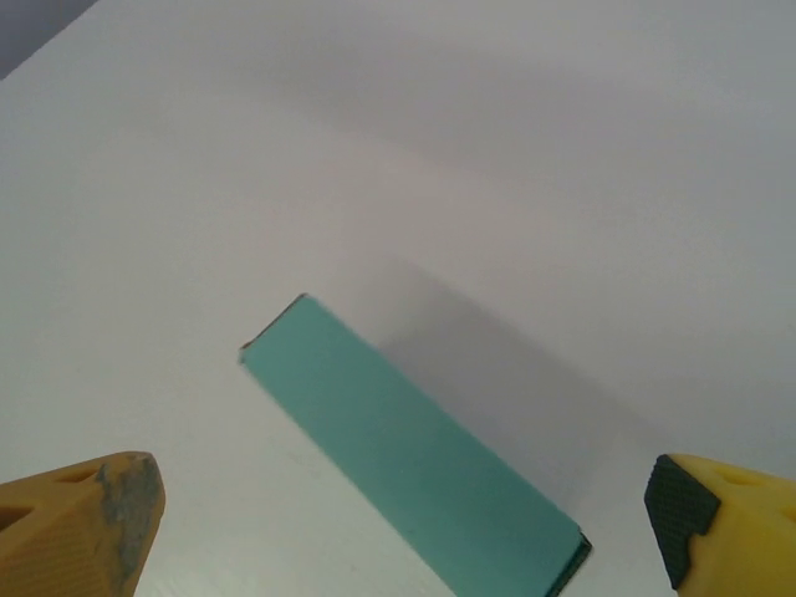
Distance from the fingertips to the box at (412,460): 3.5 in.
